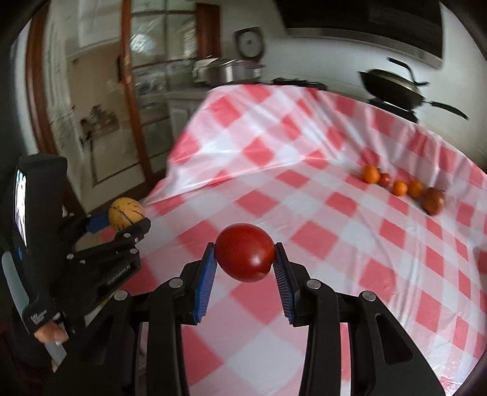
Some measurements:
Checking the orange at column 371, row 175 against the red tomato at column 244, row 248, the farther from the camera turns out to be the orange.
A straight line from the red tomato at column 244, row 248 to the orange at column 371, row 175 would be 38.7cm long.
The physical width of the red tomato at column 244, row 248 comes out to 3.6cm.
